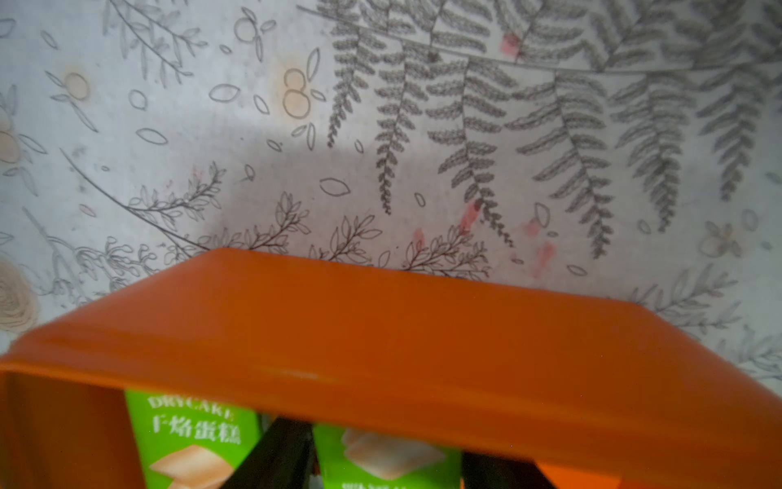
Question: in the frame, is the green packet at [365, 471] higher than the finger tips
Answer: No.

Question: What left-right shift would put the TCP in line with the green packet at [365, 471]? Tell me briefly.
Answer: Around 0.6 cm to the left.

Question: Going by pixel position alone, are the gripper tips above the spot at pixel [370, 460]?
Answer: Yes.

